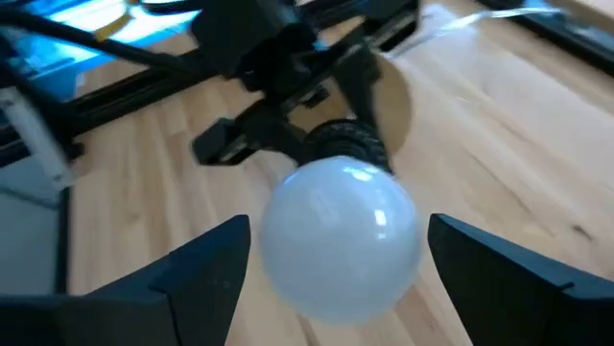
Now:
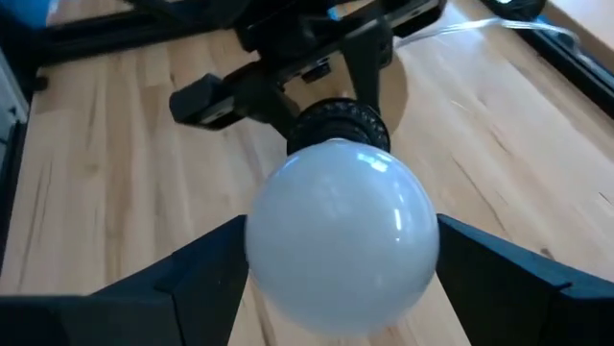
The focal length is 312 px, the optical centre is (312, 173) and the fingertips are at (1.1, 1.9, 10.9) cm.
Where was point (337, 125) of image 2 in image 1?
[335, 144]
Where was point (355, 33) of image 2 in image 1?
[342, 59]
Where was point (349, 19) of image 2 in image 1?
[336, 47]
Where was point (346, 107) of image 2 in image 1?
[341, 127]
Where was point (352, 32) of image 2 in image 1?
[339, 58]
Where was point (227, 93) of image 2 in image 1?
[239, 132]
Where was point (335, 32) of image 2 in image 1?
[326, 60]
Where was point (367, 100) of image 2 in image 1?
[363, 116]
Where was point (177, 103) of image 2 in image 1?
[198, 148]
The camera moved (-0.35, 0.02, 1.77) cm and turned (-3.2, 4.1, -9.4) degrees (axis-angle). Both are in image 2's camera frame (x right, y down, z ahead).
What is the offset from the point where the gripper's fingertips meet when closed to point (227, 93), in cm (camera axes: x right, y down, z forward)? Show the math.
Match in image 1: (239, 132)
Lens distortion: small
Corrected for the turn = (239, 132) rotated by (3.2, -4.1, 9.4) degrees = (224, 100)
Shift in y = 100 − 93 = 7 px, too small to triangulate
Estimated depth ≈ 19.8 cm
Right of the camera = (x − centre x) × depth / focal length = (227 − 312) × 19.8 / 312 = -5.4 cm
Down from the camera = (y − centre y) × depth / focal length = (93 − 173) × 19.8 / 312 = -5.1 cm
Offset = (right, down, depth) − fingertips = (-5.4, -5.1, 19.8) − (1.1, 1.9, 10.9) = (-6.5, -7.0, 8.9) cm
Is that point where the fingertips would close? no
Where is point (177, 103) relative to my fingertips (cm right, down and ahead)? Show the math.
Match in image 1: (198, 148)
Lens distortion: small
Corrected for the turn = (198, 148) rotated by (3.2, -4.1, 9.4) degrees = (178, 109)
Shift in y = 109 − 103 = 6 px, too small to triangulate
Estimated depth ≈ 19.6 cm
Right of the camera ≈ -8.6 cm
Down from the camera ≈ -4.5 cm
Offset = (right, down, depth) − fingertips = (-8.6, -4.5, 19.6) − (1.1, 1.9, 10.9) = (-9.7, -6.4, 8.7) cm
Is that point where the fingertips would close? no
